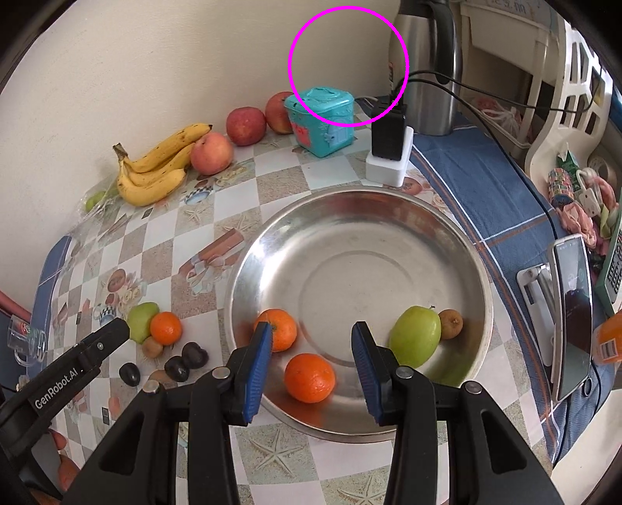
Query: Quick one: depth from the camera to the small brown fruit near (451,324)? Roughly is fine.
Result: 17 cm
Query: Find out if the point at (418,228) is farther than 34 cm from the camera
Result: nope
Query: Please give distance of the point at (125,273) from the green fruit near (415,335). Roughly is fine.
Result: 39 cm
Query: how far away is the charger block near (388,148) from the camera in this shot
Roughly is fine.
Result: 24 cm
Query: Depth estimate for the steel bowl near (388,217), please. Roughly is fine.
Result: 24 cm
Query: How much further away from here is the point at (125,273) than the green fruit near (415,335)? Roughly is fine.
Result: 13 cm
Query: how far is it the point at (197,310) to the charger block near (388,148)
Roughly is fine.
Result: 29 cm
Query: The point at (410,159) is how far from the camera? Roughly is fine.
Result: 29 cm
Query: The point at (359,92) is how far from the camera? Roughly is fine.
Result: 40 cm
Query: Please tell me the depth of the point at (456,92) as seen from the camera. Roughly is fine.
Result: 25 cm
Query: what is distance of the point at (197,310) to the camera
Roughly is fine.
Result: 24 cm
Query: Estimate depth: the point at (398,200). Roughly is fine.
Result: 23 cm
